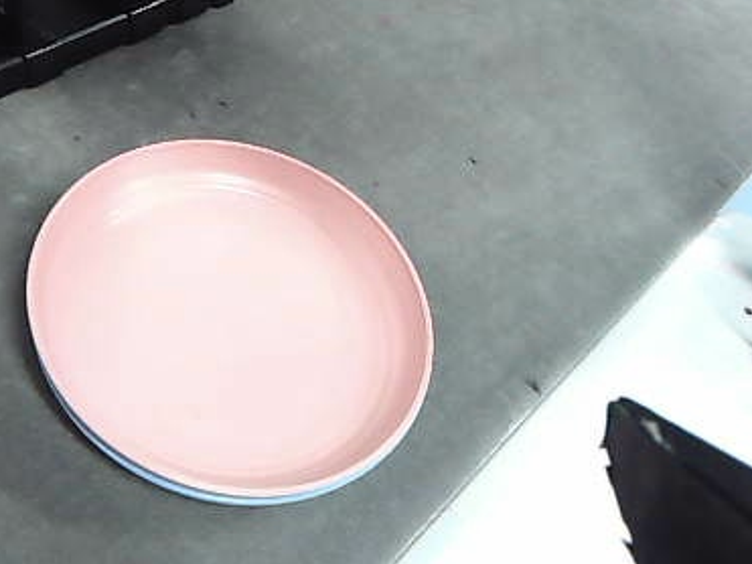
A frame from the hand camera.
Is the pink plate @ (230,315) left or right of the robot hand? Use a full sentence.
The pink plate @ (230,315) is positioned to the gripper's left.
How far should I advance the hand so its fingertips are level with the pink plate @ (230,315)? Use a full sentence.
The remaining forward travel before the fingers are even with the pink plate @ (230,315) is 13 inches.
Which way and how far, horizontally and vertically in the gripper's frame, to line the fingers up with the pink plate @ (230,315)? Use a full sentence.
To center the pink plate @ (230,315) on the tool axis, the gripper moves 1 inch left and 6 inches down.
